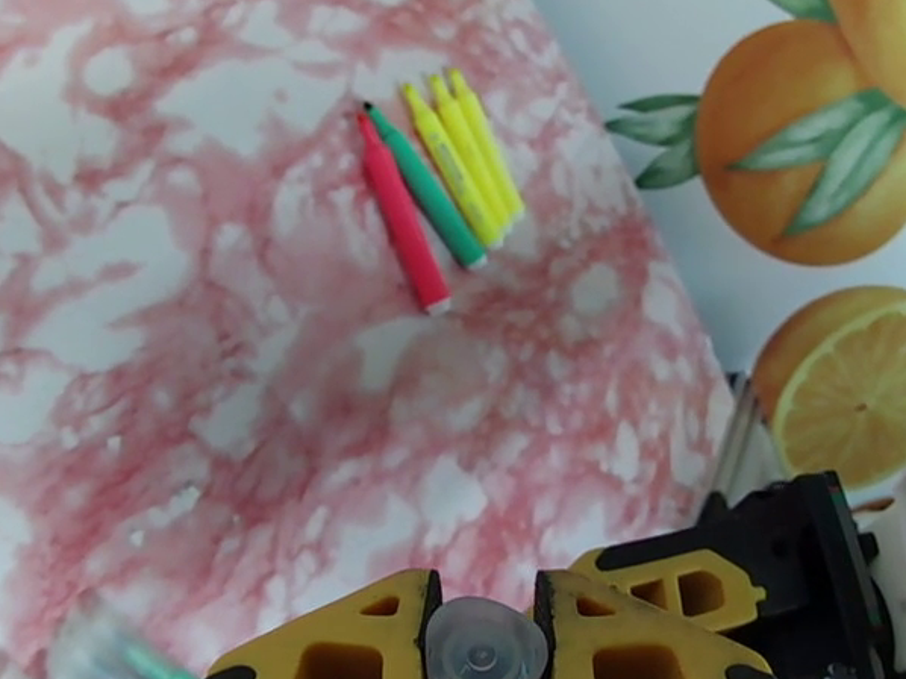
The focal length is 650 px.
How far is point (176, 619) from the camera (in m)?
0.20
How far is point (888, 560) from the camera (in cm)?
12.2
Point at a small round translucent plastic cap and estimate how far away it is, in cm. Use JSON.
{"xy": [488, 653], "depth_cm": 6.8}
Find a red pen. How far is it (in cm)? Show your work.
Position in the image: (382, 173)
Edge pixels: (358, 112), (439, 312)
Size in the image = √((439 - 358)² + (312 - 112)²) = 216 px
Physical size ≈ 12.4 cm
Distance from the camera = focal length · physical size / size in the image = 650 · 12.4 / 216 = 37.3 cm
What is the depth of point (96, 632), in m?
0.17
